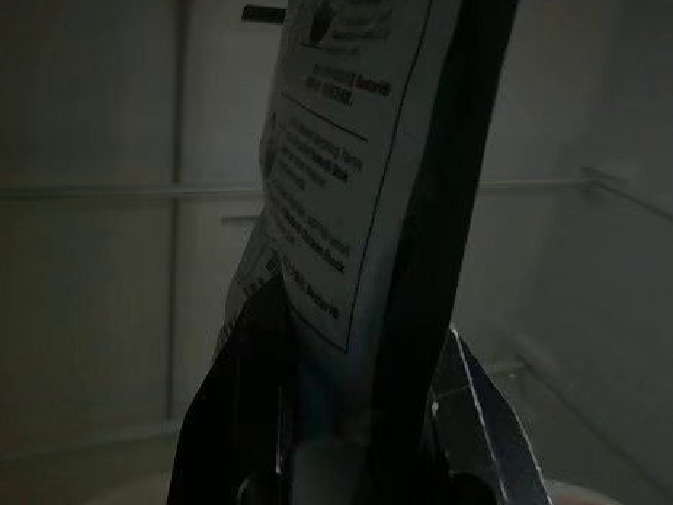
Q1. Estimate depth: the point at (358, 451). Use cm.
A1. 7.2 centimetres

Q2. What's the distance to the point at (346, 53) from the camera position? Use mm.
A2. 73 millimetres

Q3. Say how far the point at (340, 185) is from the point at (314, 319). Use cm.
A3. 1.8 centimetres

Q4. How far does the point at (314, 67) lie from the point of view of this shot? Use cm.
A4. 8.2 centimetres

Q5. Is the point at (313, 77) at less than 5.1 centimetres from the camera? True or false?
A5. false

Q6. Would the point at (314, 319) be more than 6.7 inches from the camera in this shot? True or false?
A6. false

